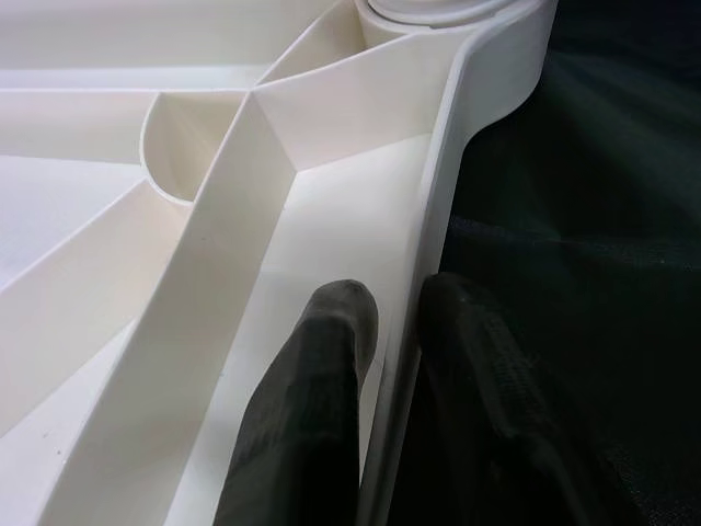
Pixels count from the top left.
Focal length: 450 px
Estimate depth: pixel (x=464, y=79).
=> That's 120 millimeters.
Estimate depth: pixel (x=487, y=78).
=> That's 129 millimeters.
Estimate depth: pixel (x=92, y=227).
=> That's 138 millimeters.
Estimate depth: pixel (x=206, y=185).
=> That's 127 millimeters.
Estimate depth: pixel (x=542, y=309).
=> That's 108 millimeters.
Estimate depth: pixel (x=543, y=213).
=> That's 123 millimeters.
